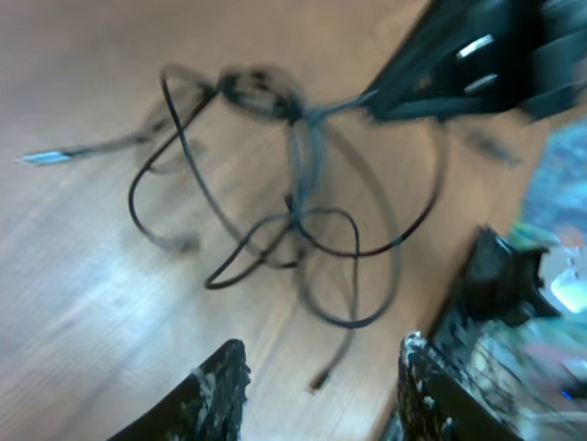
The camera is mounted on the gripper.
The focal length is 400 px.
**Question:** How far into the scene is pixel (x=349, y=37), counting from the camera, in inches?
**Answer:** 26.8 inches

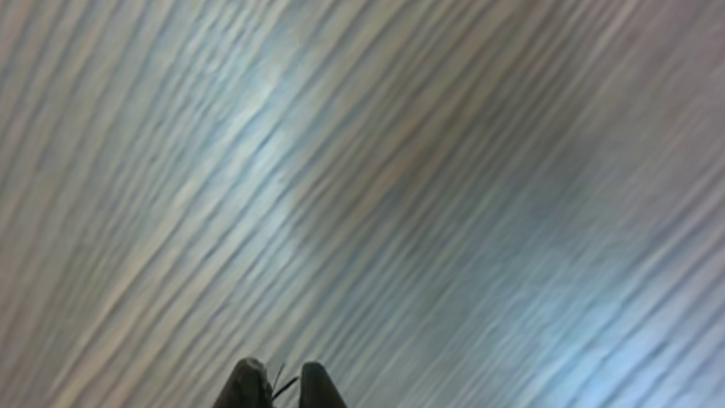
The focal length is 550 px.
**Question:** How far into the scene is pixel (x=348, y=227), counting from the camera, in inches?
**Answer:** 8.7 inches

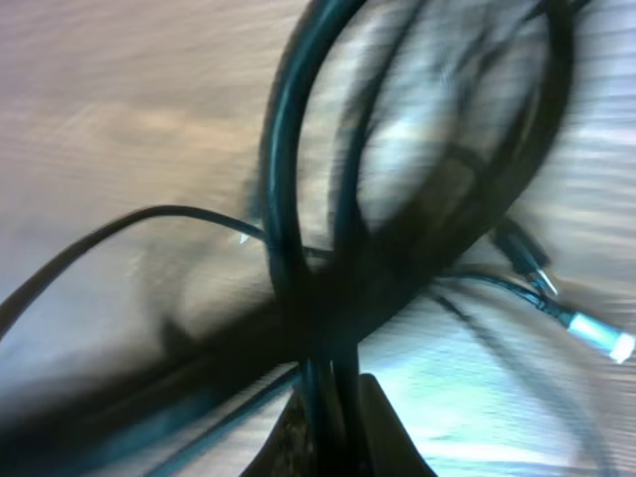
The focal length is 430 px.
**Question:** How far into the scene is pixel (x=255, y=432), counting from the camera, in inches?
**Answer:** 10.7 inches

